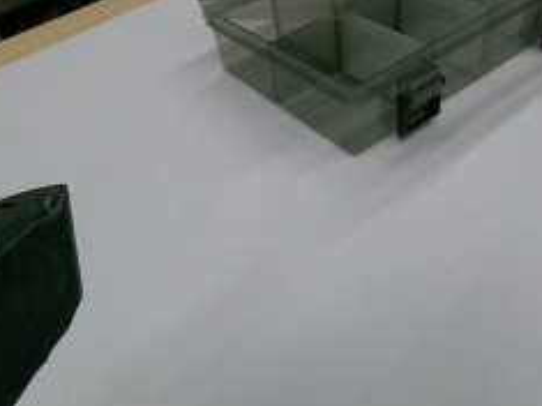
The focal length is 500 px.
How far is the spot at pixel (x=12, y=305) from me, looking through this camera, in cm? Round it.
7 cm
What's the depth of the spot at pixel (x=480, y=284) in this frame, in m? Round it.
0.19 m
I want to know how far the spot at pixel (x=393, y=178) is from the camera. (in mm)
232 mm
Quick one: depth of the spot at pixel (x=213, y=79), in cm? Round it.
32 cm
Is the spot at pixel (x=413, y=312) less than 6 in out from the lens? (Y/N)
N
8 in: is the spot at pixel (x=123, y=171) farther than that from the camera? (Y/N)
Y
